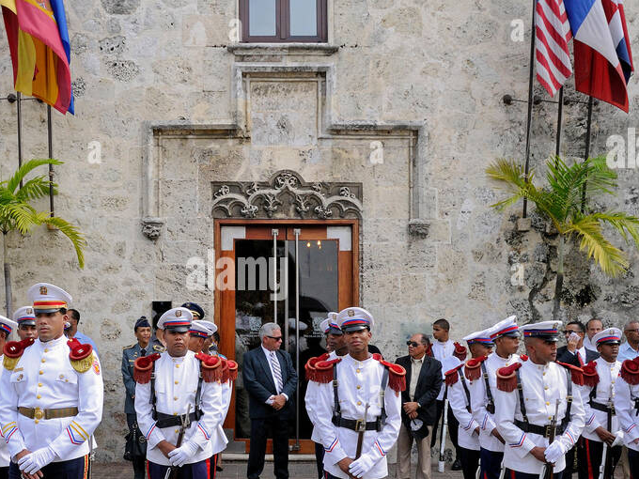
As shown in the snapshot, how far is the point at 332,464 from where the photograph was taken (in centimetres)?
708

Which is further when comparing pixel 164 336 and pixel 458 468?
pixel 458 468

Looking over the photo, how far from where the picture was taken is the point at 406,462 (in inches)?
420

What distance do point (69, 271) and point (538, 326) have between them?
25.0 ft

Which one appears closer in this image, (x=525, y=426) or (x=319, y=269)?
(x=525, y=426)

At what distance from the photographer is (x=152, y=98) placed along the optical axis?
13.2m

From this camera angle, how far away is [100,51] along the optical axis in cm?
1327

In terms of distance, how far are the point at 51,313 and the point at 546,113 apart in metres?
9.54

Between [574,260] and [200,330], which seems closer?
[200,330]

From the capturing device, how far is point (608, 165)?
544 inches

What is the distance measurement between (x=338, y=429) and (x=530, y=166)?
7573mm

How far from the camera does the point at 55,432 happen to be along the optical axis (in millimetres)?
5990

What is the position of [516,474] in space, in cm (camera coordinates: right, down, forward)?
(157, 188, 732)

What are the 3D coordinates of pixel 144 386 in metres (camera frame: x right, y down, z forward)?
(-1.45, 1.22, 7.40)

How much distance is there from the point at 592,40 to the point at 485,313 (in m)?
3.91

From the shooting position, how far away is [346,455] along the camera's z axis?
702 cm

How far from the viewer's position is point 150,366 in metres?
7.32

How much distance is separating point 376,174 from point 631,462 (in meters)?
5.81

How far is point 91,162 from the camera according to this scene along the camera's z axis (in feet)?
42.9

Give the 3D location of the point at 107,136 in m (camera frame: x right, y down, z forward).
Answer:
(-3.06, -1.48, 13.12)

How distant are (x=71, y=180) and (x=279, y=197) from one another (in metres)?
3.01
